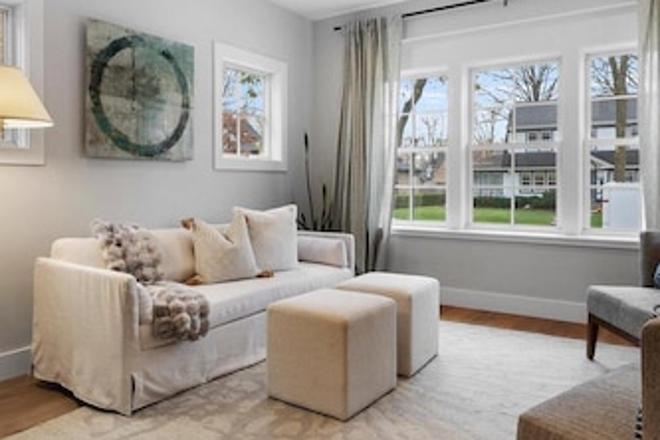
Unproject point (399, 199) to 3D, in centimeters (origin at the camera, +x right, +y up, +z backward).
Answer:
(65, 21, -513)

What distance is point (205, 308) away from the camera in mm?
2709

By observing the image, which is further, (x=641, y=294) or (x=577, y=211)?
(x=577, y=211)

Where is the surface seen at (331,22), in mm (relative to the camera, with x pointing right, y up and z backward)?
(14, 1927, -5177)

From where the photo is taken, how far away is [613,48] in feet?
13.0

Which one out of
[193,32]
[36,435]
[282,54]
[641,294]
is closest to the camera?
[36,435]

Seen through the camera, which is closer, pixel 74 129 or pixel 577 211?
pixel 74 129

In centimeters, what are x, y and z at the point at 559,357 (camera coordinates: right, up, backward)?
(138, -82, -331)

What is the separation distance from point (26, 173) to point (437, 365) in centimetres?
255

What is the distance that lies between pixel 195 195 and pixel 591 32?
10.6 ft

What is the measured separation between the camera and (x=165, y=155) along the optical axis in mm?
3765

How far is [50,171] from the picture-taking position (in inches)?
123

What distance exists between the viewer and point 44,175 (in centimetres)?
309

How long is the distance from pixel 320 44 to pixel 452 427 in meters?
3.92

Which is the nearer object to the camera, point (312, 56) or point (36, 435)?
point (36, 435)

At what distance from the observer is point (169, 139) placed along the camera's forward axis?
3.79 m

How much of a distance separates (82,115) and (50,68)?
0.32 m

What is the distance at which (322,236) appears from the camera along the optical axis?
4239mm

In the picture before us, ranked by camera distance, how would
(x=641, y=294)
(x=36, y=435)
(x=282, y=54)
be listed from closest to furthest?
1. (x=36, y=435)
2. (x=641, y=294)
3. (x=282, y=54)

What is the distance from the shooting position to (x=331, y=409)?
97.0 inches

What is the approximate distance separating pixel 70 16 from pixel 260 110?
1.94 metres

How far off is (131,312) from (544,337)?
269 cm

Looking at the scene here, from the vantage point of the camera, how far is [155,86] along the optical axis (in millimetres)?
3663
